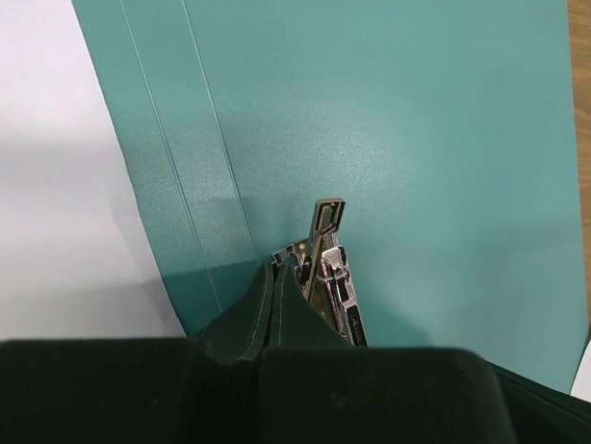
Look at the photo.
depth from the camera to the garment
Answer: Not in frame.
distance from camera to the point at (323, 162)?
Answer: 154 millimeters.
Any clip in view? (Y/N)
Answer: Y.
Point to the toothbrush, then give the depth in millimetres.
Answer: Not visible.
